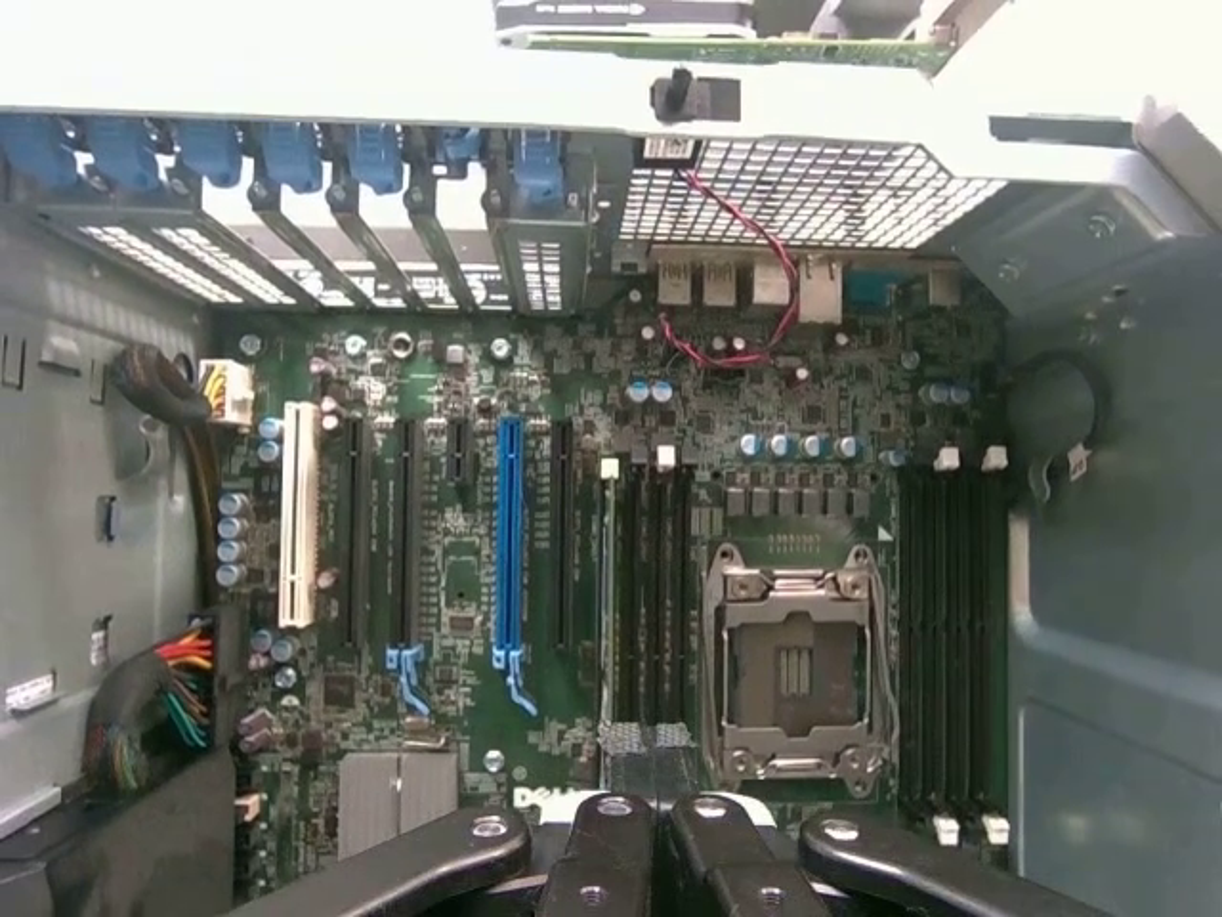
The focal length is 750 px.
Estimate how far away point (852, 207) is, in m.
0.239
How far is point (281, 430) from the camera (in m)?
0.295
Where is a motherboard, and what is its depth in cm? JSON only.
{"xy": [531, 554], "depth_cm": 30.4}
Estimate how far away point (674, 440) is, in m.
0.309
